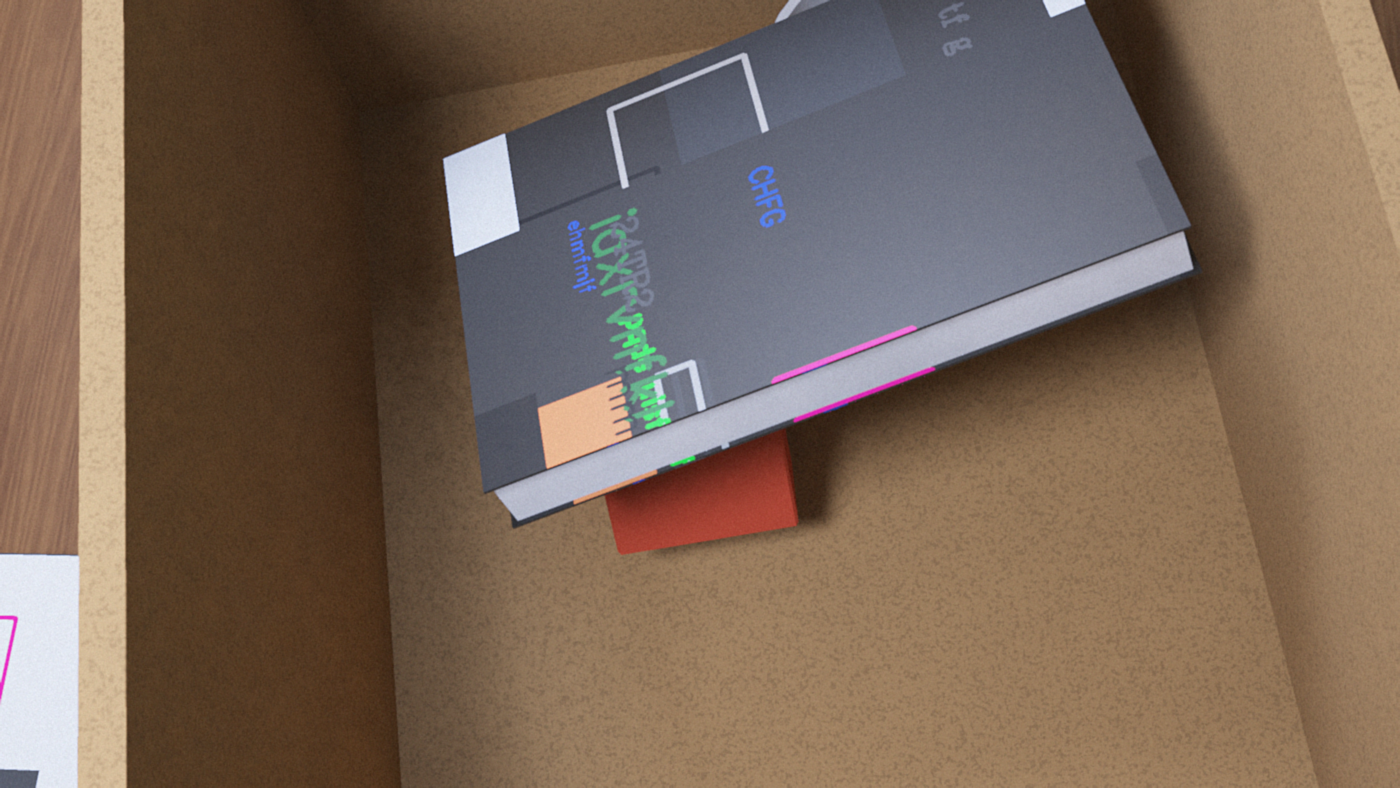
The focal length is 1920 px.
Camera-to-surface at (995, 757) range?
A. 591 millimetres
B. 363 millimetres
-> A.
How far are the surface at (275, 293) and the surface at (995, 757) from each other?
A. 26 millimetres
B. 121 millimetres
C. 56 millimetres
D. 259 millimetres
-> D.
Of the two, the surface at (465, 653) and the surface at (108, 497), which is closest to the camera?
A. the surface at (465, 653)
B. the surface at (108, 497)
-> B.
How far are the surface at (1224, 261) and the surface at (830, 566) from each other?
A. 156 millimetres
B. 678 millimetres
C. 325 millimetres
-> A.
How far away does the surface at (275, 293) sit from the point where this was shot?
A. 389 millimetres
B. 567 millimetres
-> B.
Distance of the surface at (830, 566) from the lens?
A. 295 millimetres
B. 622 millimetres
-> B.
Camera distance of the surface at (855, 87)?
A. 562 millimetres
B. 1132 millimetres
C. 2278 millimetres
-> A.
